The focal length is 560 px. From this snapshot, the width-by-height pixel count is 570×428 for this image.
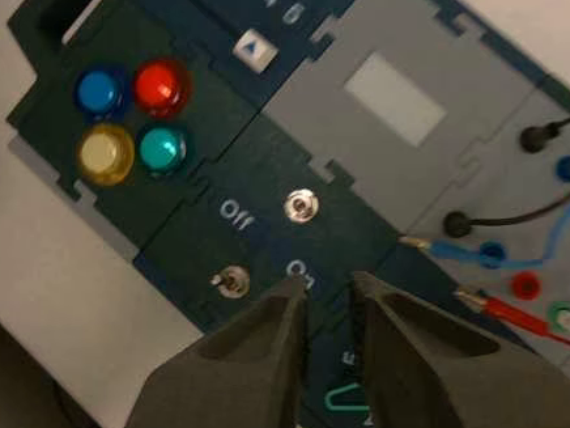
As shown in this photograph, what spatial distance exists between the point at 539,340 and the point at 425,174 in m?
0.096

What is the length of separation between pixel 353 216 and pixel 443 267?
0.051m

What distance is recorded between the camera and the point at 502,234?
0.887 ft

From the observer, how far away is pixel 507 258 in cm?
27.0

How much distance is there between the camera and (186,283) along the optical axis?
0.973ft

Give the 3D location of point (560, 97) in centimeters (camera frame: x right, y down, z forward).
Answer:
(13.5, -5.7, 26.7)

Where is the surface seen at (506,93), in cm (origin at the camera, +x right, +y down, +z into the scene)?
(11.0, -6.0, 27.1)

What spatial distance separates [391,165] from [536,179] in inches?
2.78

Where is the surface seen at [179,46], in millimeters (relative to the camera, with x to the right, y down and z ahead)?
(-56, -90, 295)

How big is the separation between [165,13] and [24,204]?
0.630 feet

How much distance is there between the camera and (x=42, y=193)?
40.1 centimetres

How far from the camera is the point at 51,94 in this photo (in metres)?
0.307

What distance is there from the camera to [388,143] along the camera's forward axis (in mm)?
280

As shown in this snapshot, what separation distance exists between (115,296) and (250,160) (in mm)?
167

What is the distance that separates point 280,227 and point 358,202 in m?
0.042

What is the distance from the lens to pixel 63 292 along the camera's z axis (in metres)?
0.400

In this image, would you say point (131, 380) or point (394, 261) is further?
point (131, 380)

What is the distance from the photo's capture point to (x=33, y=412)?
54.9 centimetres

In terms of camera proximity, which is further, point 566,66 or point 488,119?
point 566,66

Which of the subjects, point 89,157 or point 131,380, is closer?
point 89,157

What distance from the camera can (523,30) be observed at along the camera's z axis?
35.2 cm
